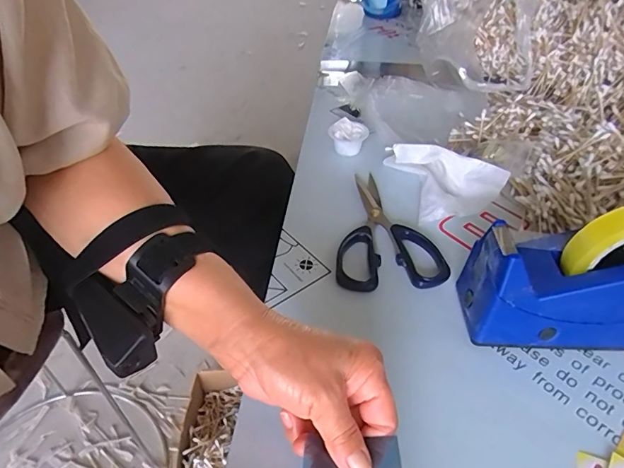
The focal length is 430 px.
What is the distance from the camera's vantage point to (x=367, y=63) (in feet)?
3.422

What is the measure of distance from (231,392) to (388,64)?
0.787 metres

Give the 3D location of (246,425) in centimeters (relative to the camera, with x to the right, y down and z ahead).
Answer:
(-4.8, 14.2, 31.8)

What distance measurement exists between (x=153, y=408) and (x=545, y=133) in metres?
0.780

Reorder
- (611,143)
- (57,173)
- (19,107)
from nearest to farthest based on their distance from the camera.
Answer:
(19,107) < (57,173) < (611,143)

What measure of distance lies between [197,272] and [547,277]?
0.865 ft

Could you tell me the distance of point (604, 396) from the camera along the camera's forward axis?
34.0cm

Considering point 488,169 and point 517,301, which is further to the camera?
point 488,169

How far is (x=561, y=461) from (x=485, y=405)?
59 millimetres

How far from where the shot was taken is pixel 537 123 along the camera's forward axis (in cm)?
57.0

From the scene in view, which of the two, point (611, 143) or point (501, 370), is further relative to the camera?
point (611, 143)

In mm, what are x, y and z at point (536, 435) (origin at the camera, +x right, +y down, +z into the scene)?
(168, 150, 321)

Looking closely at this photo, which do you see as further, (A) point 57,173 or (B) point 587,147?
(B) point 587,147

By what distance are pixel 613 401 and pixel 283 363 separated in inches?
10.70

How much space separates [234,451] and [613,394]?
0.298 meters

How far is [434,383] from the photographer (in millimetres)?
358

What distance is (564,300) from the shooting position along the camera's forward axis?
33.0 cm

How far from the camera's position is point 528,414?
333mm

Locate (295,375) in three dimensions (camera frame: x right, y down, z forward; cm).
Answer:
(-1.0, 8.3, 25.1)

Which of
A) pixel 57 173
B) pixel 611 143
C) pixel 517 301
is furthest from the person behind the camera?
pixel 611 143

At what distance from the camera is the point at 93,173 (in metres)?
0.294

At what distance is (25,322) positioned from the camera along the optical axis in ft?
1.132

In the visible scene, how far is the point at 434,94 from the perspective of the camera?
68.9 cm
